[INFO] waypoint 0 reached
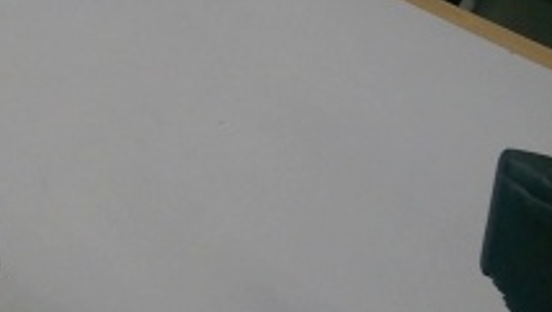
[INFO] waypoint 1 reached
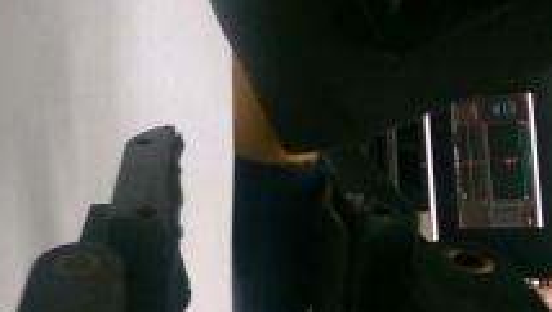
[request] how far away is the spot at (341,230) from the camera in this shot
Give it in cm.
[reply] 7.3 centimetres
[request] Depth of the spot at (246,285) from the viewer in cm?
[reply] 7.9 centimetres
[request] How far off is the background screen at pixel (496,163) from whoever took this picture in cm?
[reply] 170.3 centimetres
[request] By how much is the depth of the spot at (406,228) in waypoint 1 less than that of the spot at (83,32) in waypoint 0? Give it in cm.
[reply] 19.9 centimetres
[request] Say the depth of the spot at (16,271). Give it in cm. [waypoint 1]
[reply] 12.5 centimetres
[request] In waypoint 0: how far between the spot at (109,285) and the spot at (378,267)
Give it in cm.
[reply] 9.8 centimetres
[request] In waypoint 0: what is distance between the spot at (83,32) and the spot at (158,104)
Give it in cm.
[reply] 6.5 centimetres
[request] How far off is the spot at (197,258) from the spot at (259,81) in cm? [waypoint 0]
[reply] 12.2 centimetres
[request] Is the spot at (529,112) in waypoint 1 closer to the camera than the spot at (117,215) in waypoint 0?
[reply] no
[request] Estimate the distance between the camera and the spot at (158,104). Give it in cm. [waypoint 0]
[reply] 24.5 centimetres
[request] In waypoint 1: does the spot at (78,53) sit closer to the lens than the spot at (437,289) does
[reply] no
